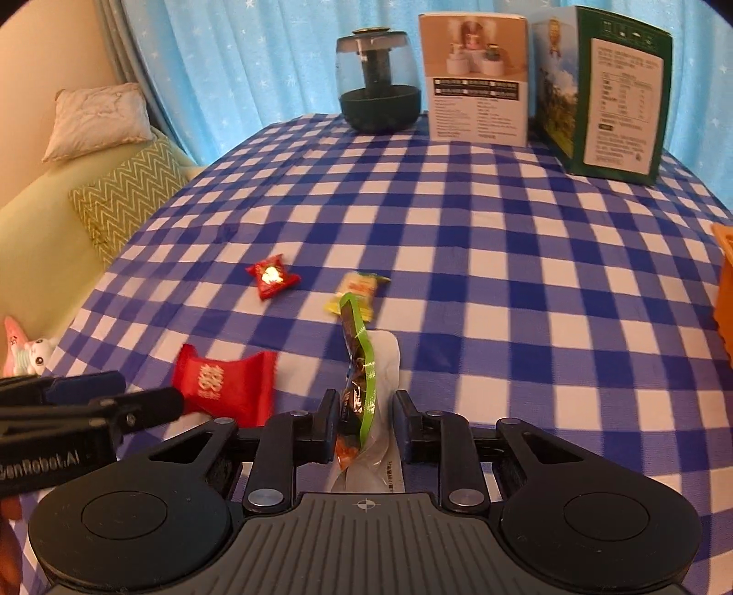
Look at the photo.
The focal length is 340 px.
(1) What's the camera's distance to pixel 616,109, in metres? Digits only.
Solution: 0.240
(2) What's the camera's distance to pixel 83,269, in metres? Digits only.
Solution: 0.896
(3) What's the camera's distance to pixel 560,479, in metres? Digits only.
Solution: 0.057
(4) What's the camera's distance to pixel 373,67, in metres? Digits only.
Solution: 0.408
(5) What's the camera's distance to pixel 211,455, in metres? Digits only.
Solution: 0.069
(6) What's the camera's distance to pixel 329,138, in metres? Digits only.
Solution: 0.478
